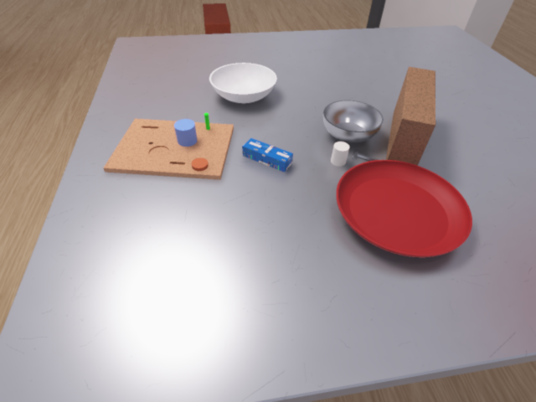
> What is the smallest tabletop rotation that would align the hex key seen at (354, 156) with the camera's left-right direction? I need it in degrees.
29
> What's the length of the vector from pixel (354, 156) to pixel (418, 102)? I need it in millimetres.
123
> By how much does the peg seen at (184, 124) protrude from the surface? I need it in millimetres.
32
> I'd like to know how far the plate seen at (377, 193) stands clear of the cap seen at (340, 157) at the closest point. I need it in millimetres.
28
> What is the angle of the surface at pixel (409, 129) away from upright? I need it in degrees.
0
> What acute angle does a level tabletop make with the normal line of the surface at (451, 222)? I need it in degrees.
64
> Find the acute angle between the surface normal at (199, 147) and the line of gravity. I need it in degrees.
1
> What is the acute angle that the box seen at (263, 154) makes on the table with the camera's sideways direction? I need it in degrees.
30
